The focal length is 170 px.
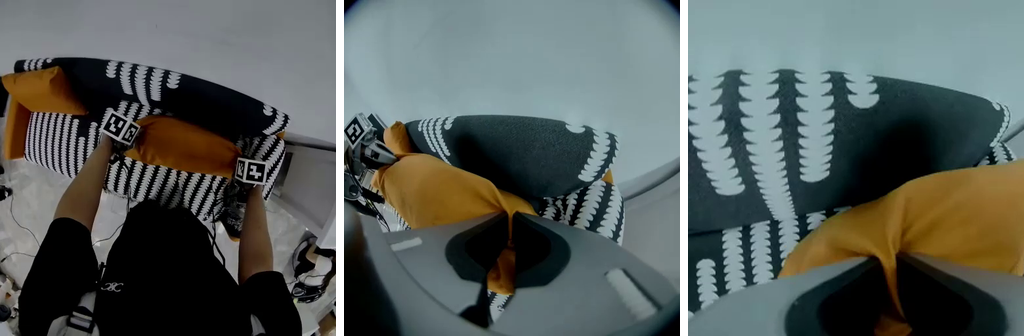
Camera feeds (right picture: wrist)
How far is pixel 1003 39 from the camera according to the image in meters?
0.219

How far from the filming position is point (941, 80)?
0.302m

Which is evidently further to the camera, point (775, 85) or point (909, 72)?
point (909, 72)

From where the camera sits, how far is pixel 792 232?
14.80 inches

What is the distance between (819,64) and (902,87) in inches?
5.31

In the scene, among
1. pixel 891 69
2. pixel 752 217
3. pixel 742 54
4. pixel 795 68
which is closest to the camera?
pixel 742 54

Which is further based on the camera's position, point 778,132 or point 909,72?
point 909,72

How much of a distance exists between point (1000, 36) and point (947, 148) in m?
0.269

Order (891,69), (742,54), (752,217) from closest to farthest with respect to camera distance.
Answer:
(742,54), (891,69), (752,217)

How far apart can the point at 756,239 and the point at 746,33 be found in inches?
14.73

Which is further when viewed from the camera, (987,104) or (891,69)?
(987,104)

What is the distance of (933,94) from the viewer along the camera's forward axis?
0.292 metres

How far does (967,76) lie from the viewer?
300mm

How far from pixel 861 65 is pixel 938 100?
0.527 feet

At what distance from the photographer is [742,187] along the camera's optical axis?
258mm

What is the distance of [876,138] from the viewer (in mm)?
282

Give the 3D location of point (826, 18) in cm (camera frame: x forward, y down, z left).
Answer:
(17.6, -18.1, 4.2)

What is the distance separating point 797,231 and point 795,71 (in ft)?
1.054

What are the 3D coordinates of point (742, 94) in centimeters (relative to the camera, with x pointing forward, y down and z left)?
(18.6, -8.8, 13.8)

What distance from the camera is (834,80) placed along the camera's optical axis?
0.226 metres

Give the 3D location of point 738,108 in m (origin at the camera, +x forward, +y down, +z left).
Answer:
(0.187, -0.071, 0.143)

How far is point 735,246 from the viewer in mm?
329

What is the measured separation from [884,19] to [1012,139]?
91.0 cm
